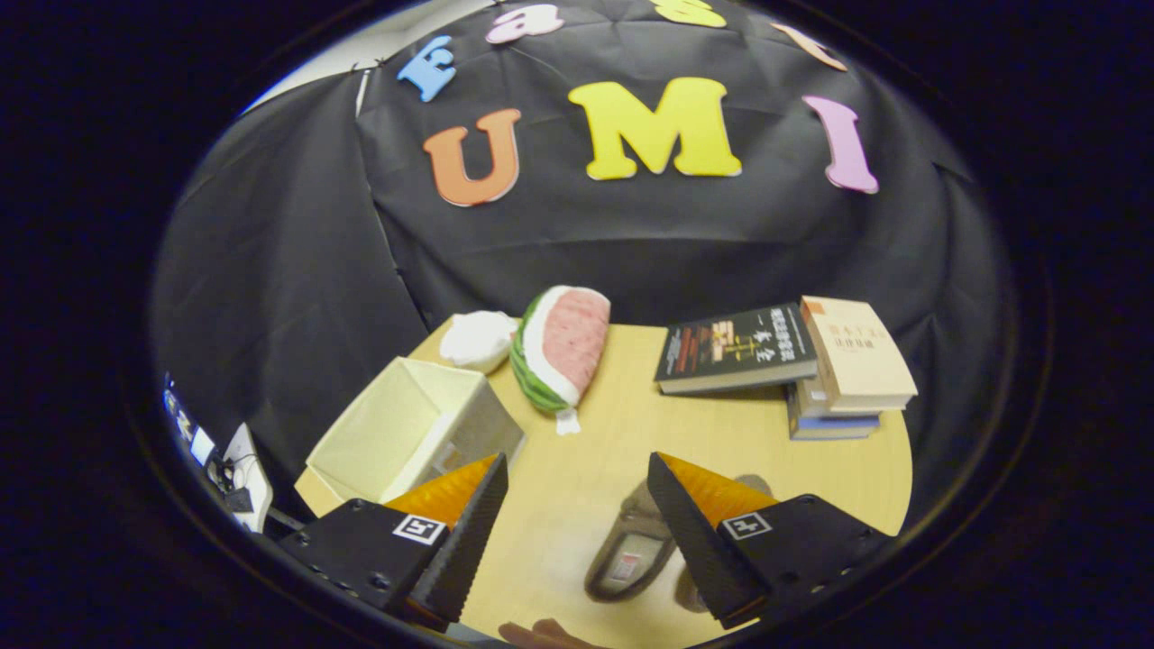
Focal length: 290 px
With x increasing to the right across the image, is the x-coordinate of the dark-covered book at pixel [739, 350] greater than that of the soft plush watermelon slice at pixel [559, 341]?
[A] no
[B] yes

B

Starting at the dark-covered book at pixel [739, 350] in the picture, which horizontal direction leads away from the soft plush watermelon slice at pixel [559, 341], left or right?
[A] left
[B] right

B

